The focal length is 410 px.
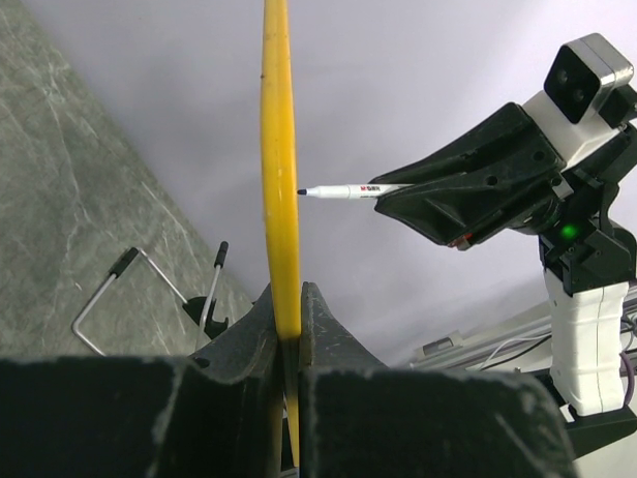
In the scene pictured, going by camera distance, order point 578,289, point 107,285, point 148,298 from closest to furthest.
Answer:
point 578,289 → point 107,285 → point 148,298

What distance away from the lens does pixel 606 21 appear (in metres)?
0.573

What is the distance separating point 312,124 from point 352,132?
0.063m

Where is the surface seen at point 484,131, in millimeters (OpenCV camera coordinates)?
(117, -76, 287)

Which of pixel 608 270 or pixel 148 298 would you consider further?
pixel 148 298

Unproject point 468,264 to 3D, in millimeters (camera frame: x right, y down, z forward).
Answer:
(285, 48, 769)

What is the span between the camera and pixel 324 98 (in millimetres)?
605

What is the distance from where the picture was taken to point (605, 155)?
0.334m

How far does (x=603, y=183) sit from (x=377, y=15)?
1.213 feet

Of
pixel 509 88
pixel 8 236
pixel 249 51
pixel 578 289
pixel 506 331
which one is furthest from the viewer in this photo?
pixel 506 331

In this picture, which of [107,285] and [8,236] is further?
[107,285]

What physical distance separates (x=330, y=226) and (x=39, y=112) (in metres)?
0.443

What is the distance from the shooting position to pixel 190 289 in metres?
0.575

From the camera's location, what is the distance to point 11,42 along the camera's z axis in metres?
0.461

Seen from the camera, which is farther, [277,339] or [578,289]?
[578,289]

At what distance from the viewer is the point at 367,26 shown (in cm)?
56.0

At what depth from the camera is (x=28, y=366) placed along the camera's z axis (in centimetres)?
3.8

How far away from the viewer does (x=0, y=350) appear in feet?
1.001

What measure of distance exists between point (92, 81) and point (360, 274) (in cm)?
53.4

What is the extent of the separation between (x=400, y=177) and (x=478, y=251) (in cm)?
53.7

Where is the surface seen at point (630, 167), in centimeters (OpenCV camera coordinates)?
(26.5, -6.1, 34.3)

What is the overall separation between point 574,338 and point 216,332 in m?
0.431

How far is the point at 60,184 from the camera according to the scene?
0.434 meters
